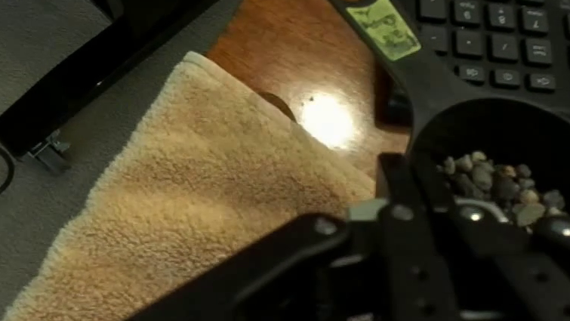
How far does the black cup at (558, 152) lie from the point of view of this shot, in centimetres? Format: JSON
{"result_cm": 18.0}
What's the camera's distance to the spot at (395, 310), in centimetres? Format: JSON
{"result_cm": 8.9}
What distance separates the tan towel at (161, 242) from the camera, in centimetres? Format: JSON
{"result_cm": 25.0}
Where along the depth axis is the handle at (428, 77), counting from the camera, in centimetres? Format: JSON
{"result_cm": 17.6}
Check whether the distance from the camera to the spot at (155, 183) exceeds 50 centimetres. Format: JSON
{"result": false}
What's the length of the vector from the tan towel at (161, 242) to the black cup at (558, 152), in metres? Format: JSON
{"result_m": 0.165}
